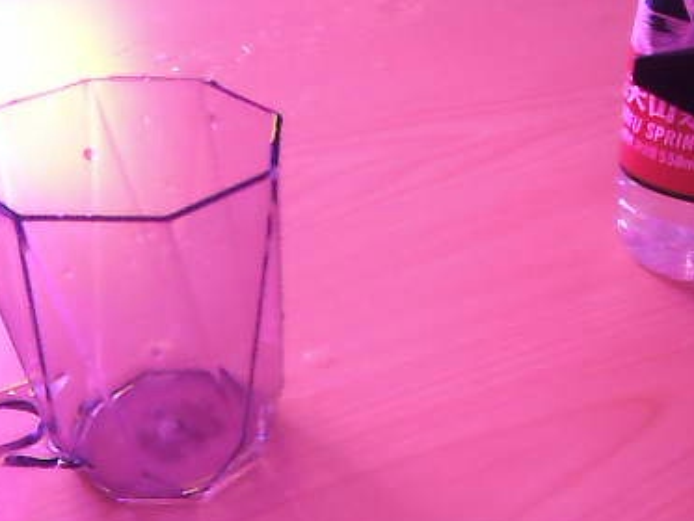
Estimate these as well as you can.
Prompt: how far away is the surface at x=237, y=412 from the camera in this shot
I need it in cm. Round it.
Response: about 24 centimeters

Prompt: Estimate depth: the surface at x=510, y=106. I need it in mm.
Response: about 486 millimeters

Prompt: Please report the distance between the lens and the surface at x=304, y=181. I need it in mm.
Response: about 411 millimeters

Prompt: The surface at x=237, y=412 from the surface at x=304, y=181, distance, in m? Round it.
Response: about 0.19 meters

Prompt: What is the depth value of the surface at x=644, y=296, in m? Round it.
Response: about 0.34 meters

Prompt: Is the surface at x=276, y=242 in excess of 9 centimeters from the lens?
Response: yes

